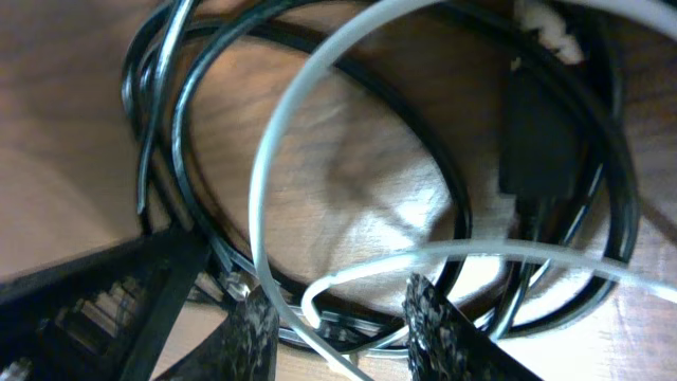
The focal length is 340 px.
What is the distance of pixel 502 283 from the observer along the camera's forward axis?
97mm

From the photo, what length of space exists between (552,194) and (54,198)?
0.23m

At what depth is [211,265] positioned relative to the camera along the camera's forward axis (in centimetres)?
15.1

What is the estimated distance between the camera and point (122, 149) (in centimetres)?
14.0

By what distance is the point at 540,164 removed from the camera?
7.6cm

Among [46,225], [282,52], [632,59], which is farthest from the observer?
[46,225]

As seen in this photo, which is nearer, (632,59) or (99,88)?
(632,59)

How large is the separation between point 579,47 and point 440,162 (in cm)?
3.6

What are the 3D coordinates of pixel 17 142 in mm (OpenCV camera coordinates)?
(-163, -24, 174)

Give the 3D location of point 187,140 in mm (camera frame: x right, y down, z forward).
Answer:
(-52, -17, 122)

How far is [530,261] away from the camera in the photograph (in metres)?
0.09

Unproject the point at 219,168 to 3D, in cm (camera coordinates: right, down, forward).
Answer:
(-4.1, -0.7, 12.2)

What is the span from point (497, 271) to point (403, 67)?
0.06m

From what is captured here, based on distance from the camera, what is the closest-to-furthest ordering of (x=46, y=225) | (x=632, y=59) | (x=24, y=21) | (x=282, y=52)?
1. (x=632, y=59)
2. (x=282, y=52)
3. (x=24, y=21)
4. (x=46, y=225)

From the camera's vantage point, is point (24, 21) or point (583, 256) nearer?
point (583, 256)

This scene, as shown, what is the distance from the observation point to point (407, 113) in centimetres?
8.4

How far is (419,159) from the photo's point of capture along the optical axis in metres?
0.09

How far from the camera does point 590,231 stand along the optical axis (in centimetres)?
8.0

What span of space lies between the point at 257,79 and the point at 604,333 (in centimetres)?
11.8

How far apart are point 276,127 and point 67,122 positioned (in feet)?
0.36

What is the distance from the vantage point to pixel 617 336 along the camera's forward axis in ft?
0.29

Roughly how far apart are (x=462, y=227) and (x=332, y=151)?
0.136ft

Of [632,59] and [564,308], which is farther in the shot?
[564,308]
